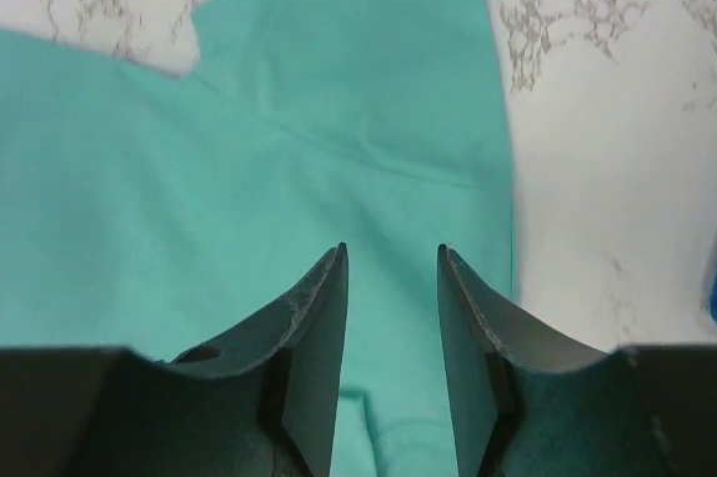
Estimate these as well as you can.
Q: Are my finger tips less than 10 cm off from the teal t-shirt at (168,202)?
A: Nope
